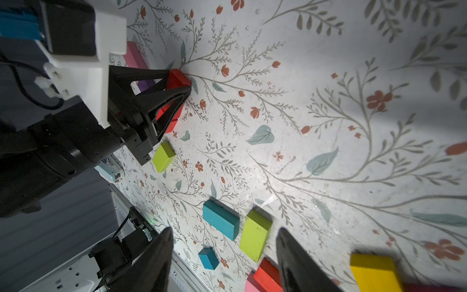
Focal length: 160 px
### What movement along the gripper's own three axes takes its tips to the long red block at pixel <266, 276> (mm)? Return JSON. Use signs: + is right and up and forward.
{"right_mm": 51, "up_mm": -148, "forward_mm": 54}

